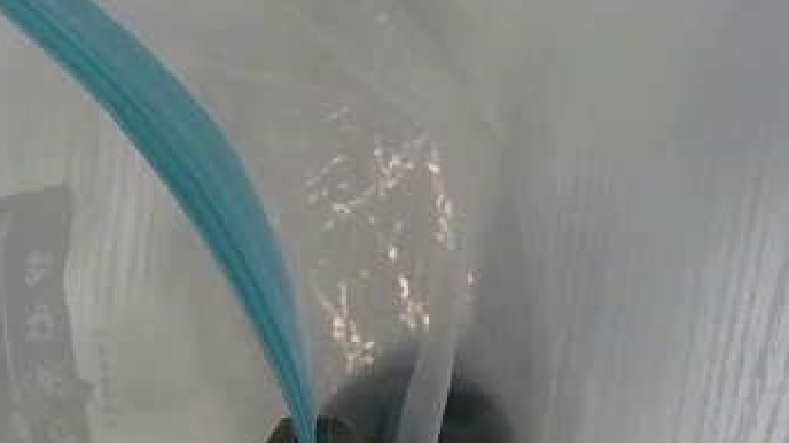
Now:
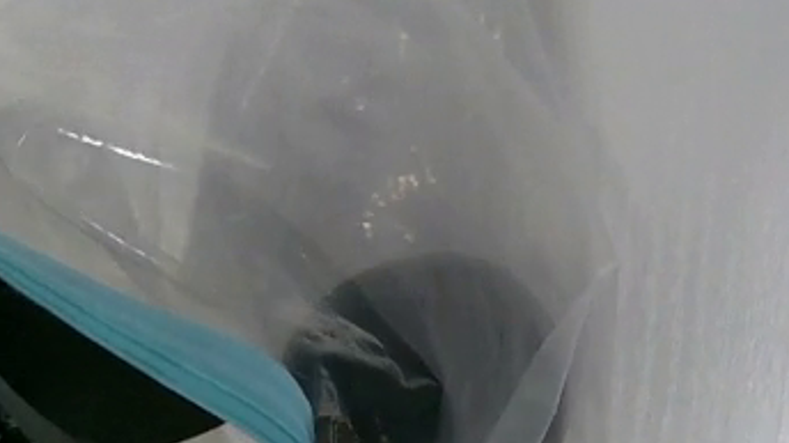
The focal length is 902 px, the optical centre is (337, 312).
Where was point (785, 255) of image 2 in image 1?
[699, 376]
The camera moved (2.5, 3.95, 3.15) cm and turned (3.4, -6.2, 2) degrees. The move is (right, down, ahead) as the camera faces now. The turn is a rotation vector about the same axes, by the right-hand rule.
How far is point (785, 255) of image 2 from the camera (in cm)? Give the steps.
Match in image 1: (699, 376)
Lens distortion: small
Corrected for the turn = (699, 376) rotated by (-3.4, 6.2, -2) degrees = (824, 420)
Shift in y = 420 - 255 = 165 px
Pixels from centre = 420 - 312 = 108 px
Depth = (focal length × move down - pixels from centre × move ahead) / shift = (902 × 3.95 - 108 × 3.15) / 165 = (3562.9 - 340.2) / 165 = 3222.7 / 165 = 19.5 cm
